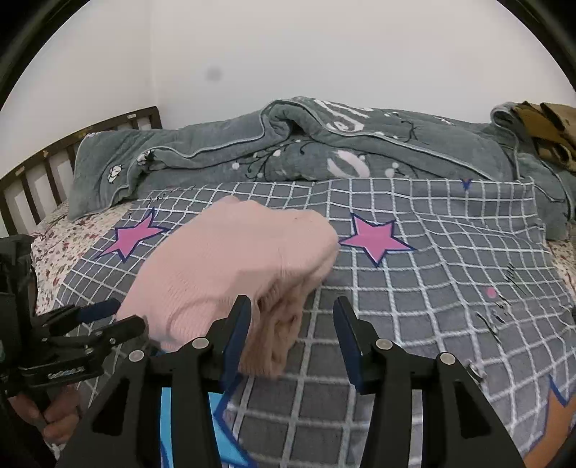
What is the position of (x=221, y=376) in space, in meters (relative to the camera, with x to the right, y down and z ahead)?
(-0.024, 0.045, 0.064)

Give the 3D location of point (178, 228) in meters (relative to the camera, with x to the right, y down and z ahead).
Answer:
(-0.226, -0.035, 0.399)

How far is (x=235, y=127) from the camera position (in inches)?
21.30

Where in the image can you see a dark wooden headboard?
(54, 185)

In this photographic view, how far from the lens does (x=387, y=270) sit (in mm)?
270

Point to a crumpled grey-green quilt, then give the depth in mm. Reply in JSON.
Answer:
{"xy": [324, 144], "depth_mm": 469}

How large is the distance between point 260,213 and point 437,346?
271 millimetres

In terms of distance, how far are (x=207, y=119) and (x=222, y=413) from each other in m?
1.117

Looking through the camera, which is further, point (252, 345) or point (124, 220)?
point (124, 220)

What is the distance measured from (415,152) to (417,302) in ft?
1.141

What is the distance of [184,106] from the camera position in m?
0.871

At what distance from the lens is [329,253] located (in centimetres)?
24.4

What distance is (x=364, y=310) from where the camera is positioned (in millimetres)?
218

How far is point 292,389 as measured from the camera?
0.154 m

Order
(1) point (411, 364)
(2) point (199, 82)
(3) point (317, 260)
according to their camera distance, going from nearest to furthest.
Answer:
1. (1) point (411, 364)
2. (3) point (317, 260)
3. (2) point (199, 82)

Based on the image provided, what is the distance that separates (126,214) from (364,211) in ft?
1.858

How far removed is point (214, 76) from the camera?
0.742 metres

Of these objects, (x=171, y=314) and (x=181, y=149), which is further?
(x=181, y=149)

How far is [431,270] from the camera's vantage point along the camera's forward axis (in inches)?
9.91
